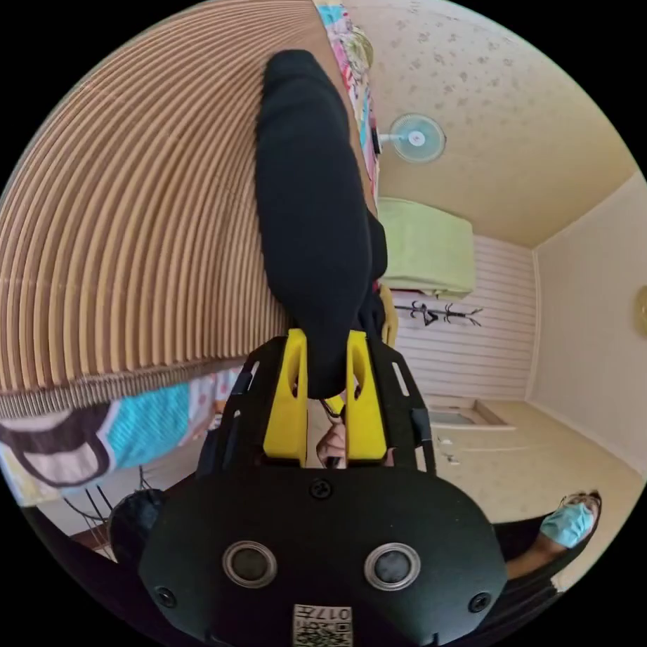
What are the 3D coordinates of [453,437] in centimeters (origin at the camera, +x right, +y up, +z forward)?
(105.7, -91.4, 123.1)

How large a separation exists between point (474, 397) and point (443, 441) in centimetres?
142.8

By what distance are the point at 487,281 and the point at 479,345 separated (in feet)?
2.793

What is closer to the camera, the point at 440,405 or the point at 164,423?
the point at 164,423

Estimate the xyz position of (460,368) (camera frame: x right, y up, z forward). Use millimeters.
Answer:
(1775, -563, 2153)

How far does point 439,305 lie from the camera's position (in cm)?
214.8

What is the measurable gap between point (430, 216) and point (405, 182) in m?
0.504

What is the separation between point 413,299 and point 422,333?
43.6cm

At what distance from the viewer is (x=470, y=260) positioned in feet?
6.072

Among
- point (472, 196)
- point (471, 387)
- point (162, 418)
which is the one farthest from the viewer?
point (471, 387)

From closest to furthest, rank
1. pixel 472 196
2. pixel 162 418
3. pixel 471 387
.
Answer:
pixel 162 418
pixel 472 196
pixel 471 387

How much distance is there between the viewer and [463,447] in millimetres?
1063

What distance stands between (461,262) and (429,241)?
1.464ft

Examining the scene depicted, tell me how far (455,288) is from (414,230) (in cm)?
77.6

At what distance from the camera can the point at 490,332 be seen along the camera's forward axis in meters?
2.033

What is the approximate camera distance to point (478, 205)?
1.543 meters

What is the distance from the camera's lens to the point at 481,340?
206.9 cm

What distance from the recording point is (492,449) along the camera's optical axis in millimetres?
948

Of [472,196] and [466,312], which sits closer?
[472,196]

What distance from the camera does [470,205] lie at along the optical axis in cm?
159.9

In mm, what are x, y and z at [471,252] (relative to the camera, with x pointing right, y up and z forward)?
(1706, 854, 1845)

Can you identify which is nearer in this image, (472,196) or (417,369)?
(472,196)

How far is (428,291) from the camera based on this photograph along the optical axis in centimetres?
208.7
